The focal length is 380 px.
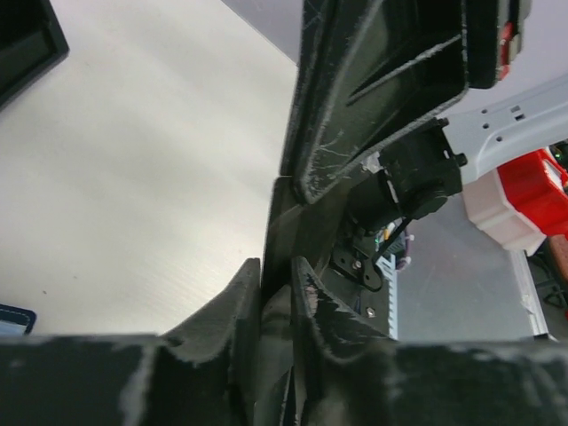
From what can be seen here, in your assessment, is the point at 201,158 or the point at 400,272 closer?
the point at 201,158

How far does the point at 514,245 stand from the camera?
2.480 ft

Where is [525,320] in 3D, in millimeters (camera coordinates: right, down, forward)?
(442, 197, 700)

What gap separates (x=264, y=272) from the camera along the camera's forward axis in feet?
0.43

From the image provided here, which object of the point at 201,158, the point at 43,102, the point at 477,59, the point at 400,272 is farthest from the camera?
the point at 400,272

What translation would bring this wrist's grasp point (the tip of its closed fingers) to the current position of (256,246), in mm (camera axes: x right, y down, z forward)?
(-24, 13, 224)

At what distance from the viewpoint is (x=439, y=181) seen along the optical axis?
0.39 metres

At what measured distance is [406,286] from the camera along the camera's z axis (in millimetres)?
503

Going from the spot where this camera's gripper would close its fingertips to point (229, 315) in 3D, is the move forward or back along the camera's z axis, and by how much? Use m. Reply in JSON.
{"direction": "back", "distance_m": 0.062}

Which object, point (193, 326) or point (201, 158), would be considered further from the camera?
point (201, 158)

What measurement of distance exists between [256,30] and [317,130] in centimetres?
50.8

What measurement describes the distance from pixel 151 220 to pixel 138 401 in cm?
29.8

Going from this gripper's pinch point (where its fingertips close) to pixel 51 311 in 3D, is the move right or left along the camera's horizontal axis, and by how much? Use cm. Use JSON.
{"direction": "left", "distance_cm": 14.2}

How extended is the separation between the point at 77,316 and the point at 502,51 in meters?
0.27

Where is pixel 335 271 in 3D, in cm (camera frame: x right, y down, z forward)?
(5.7, 6.4, 42.1)

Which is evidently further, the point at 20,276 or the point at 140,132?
the point at 140,132

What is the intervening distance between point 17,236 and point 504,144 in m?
0.41

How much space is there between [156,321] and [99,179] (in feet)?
0.39

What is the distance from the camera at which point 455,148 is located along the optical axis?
1.262ft

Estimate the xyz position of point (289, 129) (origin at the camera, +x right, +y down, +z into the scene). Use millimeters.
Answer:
(2, -29, 131)

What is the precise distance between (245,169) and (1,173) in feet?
0.71

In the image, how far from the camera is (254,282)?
11.4 centimetres

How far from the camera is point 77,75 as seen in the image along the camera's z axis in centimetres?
33.0

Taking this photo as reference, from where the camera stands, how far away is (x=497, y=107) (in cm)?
37.8

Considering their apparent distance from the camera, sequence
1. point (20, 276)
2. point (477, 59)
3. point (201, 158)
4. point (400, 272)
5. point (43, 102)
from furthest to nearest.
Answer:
point (400, 272), point (201, 158), point (43, 102), point (20, 276), point (477, 59)

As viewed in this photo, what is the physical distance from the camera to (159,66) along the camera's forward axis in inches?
15.73

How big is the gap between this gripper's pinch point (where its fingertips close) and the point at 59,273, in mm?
178
